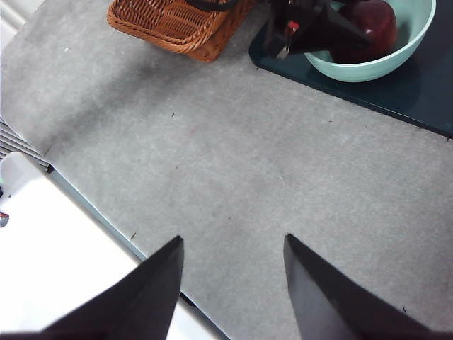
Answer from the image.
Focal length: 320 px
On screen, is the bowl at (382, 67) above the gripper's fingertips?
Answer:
yes
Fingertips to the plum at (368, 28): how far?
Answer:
25.0 cm
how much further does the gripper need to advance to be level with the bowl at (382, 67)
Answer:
19.0 cm
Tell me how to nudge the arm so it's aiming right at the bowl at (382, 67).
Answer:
right: 13.1 cm, up: 5.3 cm
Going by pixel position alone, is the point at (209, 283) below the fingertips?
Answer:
yes
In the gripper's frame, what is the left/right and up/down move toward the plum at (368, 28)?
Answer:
right: 11.9 cm, up: 8.5 cm
